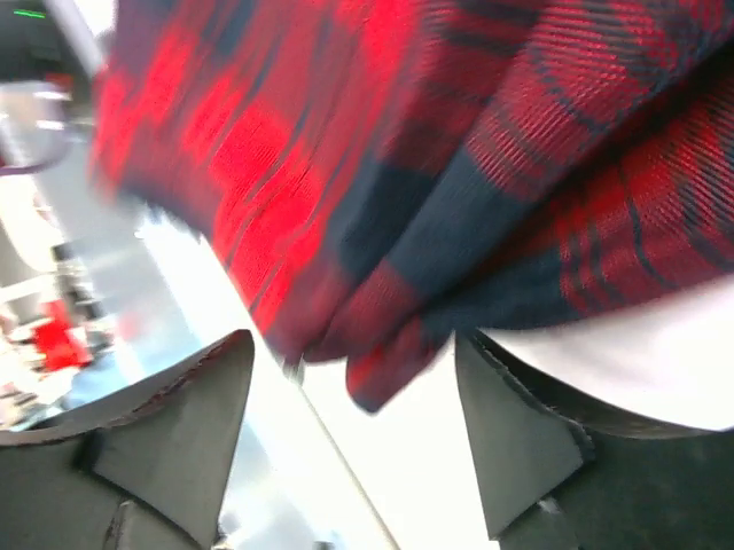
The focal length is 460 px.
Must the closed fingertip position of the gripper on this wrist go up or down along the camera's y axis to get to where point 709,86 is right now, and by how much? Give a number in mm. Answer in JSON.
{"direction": "up", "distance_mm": 58}

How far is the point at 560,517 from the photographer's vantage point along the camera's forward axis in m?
0.069

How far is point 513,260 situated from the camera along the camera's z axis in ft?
0.407

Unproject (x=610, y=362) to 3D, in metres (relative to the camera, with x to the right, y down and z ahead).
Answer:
(0.072, 0.025, 0.133)

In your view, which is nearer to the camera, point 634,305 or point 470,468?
point 634,305

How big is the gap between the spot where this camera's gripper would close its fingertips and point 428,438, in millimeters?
92

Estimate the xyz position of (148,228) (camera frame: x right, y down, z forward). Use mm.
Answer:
(-187, -42, 382)

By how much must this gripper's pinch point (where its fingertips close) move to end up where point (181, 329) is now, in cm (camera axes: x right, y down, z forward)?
(-17.5, 3.0, 28.6)

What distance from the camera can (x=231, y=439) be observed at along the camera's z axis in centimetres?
12.4

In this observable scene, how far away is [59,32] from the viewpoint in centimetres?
35.9

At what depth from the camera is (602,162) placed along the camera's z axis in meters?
0.104

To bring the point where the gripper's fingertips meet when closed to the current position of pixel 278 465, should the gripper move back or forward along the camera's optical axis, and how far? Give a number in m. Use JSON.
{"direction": "forward", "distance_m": 0.252}

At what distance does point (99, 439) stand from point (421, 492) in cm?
20.7

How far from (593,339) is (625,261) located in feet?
0.105

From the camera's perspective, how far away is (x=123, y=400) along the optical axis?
87 millimetres

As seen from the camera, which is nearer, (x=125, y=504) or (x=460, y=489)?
(x=125, y=504)

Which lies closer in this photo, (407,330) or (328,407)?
(407,330)

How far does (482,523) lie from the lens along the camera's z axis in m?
0.211

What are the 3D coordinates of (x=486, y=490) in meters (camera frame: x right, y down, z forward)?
(0.030, 0.054, 0.114)

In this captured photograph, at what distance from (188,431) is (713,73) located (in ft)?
0.426

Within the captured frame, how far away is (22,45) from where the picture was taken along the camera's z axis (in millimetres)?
368

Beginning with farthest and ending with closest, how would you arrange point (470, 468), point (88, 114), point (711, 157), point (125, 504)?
point (88, 114), point (470, 468), point (711, 157), point (125, 504)

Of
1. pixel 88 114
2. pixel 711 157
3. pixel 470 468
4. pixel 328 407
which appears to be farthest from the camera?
pixel 88 114

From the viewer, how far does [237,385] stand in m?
0.131

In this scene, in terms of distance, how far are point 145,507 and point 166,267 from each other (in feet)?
1.125

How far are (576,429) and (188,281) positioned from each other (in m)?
0.348
